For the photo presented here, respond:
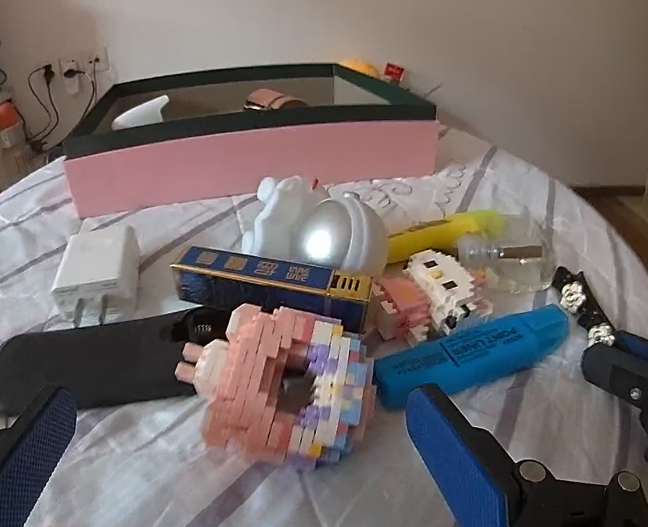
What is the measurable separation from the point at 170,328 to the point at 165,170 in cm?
14.2

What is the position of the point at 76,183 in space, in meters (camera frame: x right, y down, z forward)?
(-0.166, -0.057, 0.232)

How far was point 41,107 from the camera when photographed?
1.035 meters

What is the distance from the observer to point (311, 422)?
0.369ft

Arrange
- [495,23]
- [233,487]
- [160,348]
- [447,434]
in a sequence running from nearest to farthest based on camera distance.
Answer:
[447,434] → [233,487] → [160,348] → [495,23]

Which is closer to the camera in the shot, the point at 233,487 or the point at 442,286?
the point at 233,487

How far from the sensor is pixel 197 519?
3.82 inches

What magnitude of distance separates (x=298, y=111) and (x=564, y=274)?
19.7cm

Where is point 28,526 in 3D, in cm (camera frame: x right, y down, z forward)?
(-8.8, 8.6, 8.0)

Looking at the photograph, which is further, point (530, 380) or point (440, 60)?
point (440, 60)

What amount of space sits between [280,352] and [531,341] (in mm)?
108

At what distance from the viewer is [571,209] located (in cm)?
28.7

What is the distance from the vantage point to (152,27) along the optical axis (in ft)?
3.445

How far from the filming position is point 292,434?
10.9cm

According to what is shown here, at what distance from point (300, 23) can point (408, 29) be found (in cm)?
42.7

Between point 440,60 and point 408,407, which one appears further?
point 440,60

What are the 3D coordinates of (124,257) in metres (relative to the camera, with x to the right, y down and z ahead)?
(-0.096, -0.003, 0.176)

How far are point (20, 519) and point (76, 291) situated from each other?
0.401ft

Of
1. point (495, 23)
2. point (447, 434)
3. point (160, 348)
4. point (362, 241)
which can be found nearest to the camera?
point (447, 434)

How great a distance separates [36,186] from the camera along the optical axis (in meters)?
0.283

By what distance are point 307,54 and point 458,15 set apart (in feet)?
2.224

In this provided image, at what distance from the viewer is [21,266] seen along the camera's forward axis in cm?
19.1

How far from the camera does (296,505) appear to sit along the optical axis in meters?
0.106
